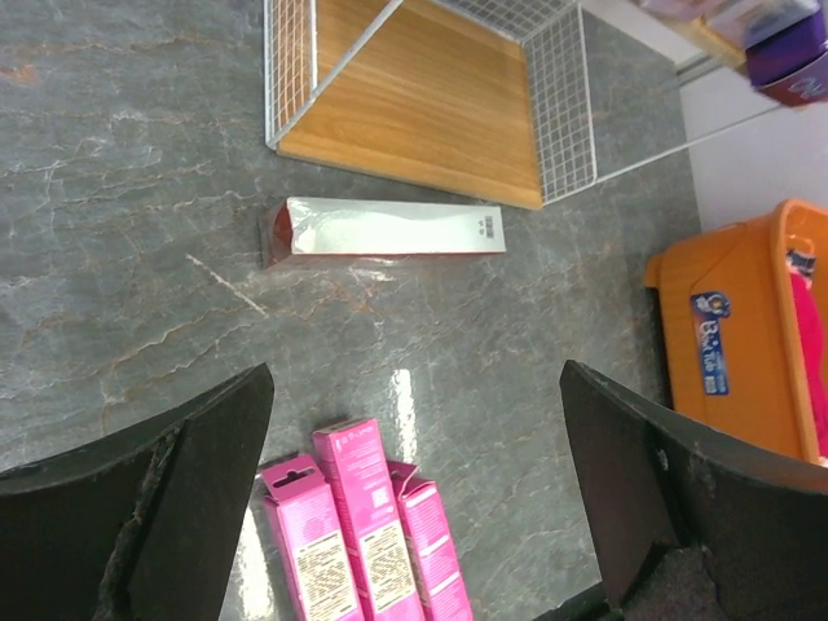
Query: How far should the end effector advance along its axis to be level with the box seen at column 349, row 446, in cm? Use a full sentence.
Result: Projected onto the approach axis, the distance from the fingertips to the box seen at column 349, row 446 comes to 7.1 cm.
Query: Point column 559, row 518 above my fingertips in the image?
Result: No.
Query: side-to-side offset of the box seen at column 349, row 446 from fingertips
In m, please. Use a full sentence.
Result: The left-right offset of the box seen at column 349, row 446 with respect to the end effector is 0.047 m to the left.
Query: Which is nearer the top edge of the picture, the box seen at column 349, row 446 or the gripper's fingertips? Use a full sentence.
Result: The gripper's fingertips are nearer the top of the picture than the box seen at column 349, row 446.
